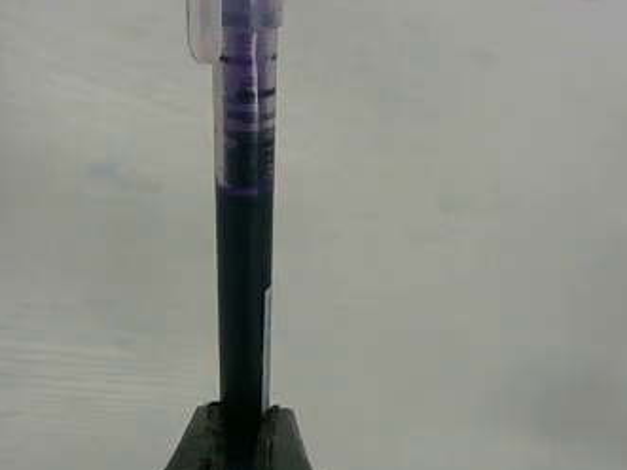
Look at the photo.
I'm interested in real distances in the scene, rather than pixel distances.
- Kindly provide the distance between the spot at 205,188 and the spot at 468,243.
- Roughly 13.5cm.
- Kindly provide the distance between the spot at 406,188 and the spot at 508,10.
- Roughly 9.3cm.
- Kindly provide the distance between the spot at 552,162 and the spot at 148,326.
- Roughly 21.3cm.
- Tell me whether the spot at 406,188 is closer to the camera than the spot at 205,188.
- No.
